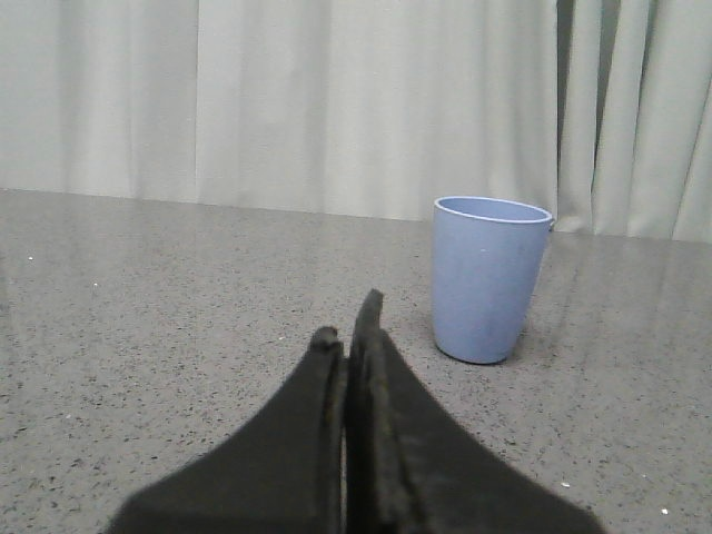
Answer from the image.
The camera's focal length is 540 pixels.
Q: How do the spot at pixel x=45, y=305 and the spot at pixel x=435, y=132 compare, which is closer to the camera? Format: JSON
A: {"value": "spot at pixel x=45, y=305"}
Q: How far away does the spot at pixel x=86, y=161 sit from the point where this was shot in inches? Roughly is fine. Format: JSON
A: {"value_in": 31}
Q: Measured from the camera, is the spot at pixel x=88, y=139 farther than the spot at pixel x=584, y=358? Format: JSON
A: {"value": true}
Q: The spot at pixel x=102, y=99 is how far from the camera in inches? Roughly is fine. Format: JSON
A: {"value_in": 29}
